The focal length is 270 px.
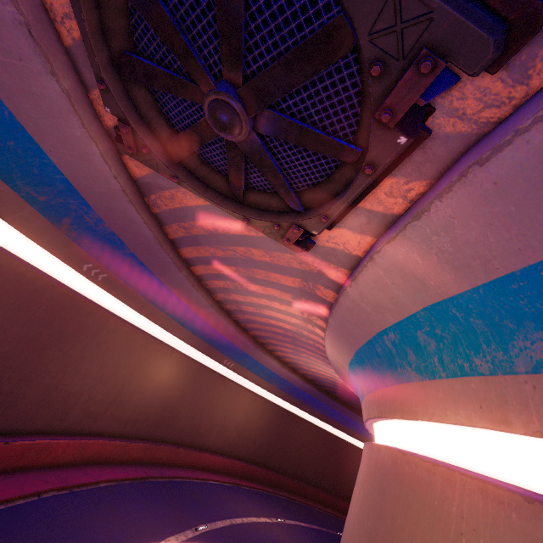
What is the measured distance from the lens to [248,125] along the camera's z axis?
4.74 metres

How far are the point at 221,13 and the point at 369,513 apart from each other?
12.4 meters

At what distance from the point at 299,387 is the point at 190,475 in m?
14.4

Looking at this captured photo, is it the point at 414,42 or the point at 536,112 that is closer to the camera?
the point at 414,42

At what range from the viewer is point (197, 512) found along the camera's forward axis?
16875mm

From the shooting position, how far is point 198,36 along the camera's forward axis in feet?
14.2

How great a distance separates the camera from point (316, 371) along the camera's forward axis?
2725 cm

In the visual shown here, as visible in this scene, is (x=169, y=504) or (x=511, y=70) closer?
(x=511, y=70)

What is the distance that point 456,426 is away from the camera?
6.27 meters

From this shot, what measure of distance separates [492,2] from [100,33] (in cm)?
569

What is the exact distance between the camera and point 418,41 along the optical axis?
282 cm

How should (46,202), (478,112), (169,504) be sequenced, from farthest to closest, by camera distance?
(169,504), (46,202), (478,112)

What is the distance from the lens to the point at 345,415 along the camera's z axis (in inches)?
1404

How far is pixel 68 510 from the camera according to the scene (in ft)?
38.1

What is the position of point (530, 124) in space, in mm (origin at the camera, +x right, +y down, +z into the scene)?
(2957, -1680, 3098)

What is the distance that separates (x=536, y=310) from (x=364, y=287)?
3.61m

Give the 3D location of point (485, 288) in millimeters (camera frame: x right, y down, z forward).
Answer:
(3646, 282, 4621)

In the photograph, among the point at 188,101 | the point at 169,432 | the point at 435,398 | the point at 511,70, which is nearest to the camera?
the point at 511,70

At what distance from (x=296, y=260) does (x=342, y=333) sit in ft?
11.3

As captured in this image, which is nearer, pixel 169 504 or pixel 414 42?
pixel 414 42

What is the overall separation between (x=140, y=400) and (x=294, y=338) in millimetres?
11584

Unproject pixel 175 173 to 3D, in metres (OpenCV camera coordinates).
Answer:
(-2.40, -2.45, 6.78)

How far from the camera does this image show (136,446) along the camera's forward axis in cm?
1859
